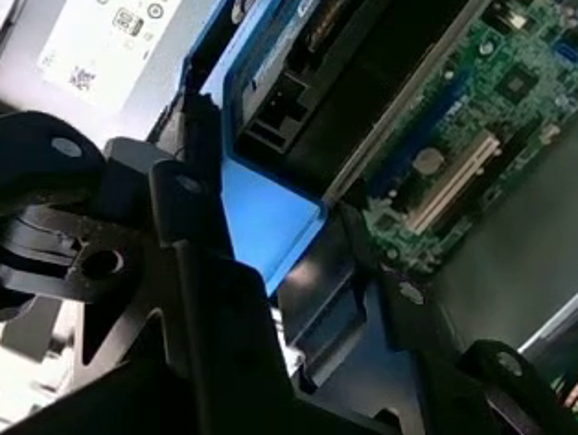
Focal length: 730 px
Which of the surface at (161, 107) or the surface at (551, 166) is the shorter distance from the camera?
surface at (161, 107)
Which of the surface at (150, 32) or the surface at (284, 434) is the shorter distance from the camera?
surface at (284, 434)
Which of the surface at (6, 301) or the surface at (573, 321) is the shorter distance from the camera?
surface at (6, 301)
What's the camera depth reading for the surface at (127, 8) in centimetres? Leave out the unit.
31.2
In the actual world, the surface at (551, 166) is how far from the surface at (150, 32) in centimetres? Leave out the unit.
30.5
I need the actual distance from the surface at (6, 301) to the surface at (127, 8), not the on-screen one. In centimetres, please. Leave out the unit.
23.7
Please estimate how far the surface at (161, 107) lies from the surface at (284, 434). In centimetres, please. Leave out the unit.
27.7
